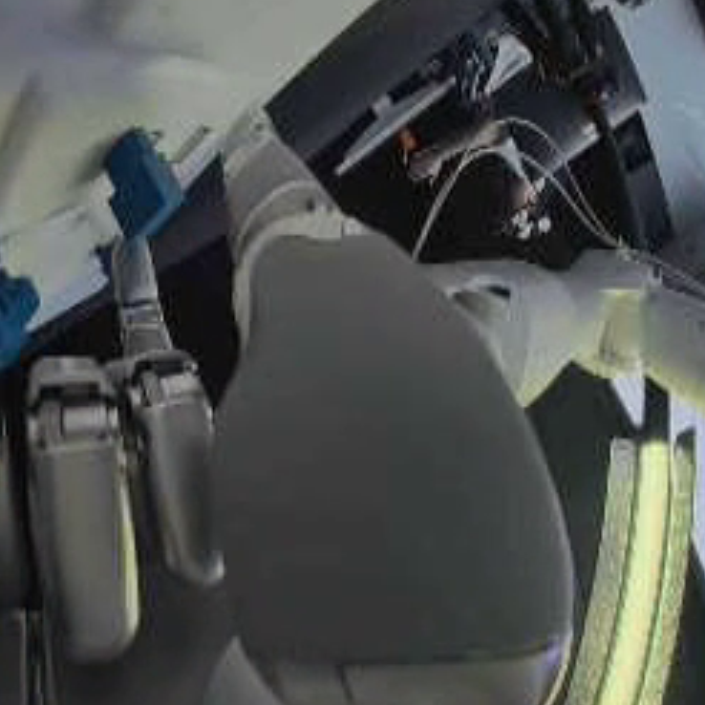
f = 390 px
Pixel (101, 210) vs pixel (78, 32): how much deeper into the scene is the first? Answer in a sentence.
Answer: The camera's distance to pixel (101, 210) is greater than its distance to pixel (78, 32) by 9.5 centimetres.
How far off is pixel (141, 173) from whoever took this picture? Answer in a sentence.
Answer: In this image, the depth of pixel (141, 173) is roughly 10.2 centimetres.
I want to know how far pixel (113, 141) is from the camera. Answer in a sentence.
Answer: Relative to the camera, pixel (113, 141) sits at a depth of 10.2 centimetres.
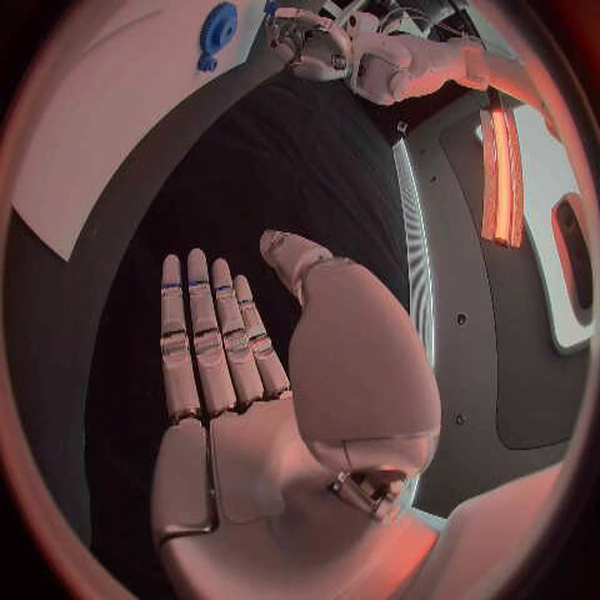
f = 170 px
Pixel (414, 233) vs pixel (161, 159): how much deeper into the scene is the first? Answer in a sentence.
Answer: The camera's distance to pixel (414, 233) is greater than its distance to pixel (161, 159) by 116.7 centimetres.
How far off is pixel (159, 179) from whoever took this picture? Answer in a sentence.
Answer: In this image, the depth of pixel (159, 179) is roughly 19.3 centimetres.
I want to know how far pixel (416, 250) is from the camera. Answer in a sentence.
Answer: Relative to the camera, pixel (416, 250) sits at a depth of 128.5 centimetres.
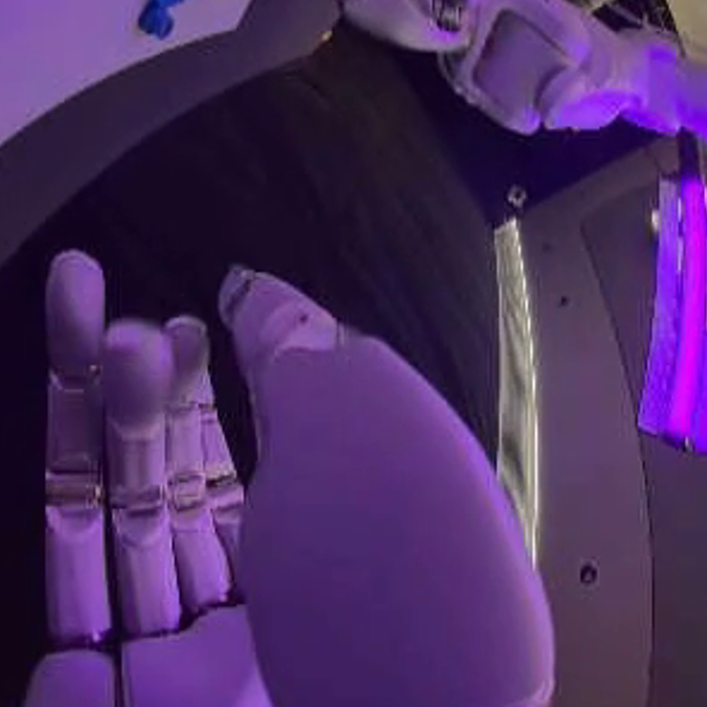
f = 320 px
Pixel (75, 125) vs pixel (25, 180): how much deeper into the scene is the first? Answer in a sentence.
Answer: The camera's distance to pixel (75, 125) is greater than its distance to pixel (25, 180) by 2.5 centimetres.
How far off is pixel (34, 156) from whoever took this picture? Answer in a sentence.
Answer: In this image, the depth of pixel (34, 156) is roughly 14.5 centimetres.
I want to know how far pixel (44, 106) is from the camera. Answer in a sentence.
Answer: Relative to the camera, pixel (44, 106) sits at a depth of 12.3 centimetres.
